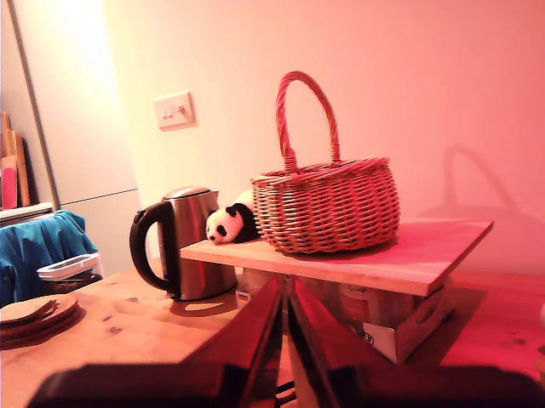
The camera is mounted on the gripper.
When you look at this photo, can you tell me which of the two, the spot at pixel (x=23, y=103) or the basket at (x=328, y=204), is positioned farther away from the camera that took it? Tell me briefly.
The spot at pixel (x=23, y=103) sits farther back.
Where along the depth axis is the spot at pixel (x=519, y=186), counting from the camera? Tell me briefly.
Close to 72.0 cm.
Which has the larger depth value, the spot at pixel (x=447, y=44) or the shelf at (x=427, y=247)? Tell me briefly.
The spot at pixel (x=447, y=44) is the farther one.
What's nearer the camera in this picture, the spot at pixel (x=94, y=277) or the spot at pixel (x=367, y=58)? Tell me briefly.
The spot at pixel (x=367, y=58).
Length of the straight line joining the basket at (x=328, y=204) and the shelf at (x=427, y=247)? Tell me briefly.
They're about 15.1 cm apart.
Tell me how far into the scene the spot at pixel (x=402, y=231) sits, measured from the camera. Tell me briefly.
63.1 cm from the camera.
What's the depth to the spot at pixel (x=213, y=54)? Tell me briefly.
Estimated at 100.2 cm.
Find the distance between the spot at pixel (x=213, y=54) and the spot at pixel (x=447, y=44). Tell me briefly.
Looks like 56.2 cm.
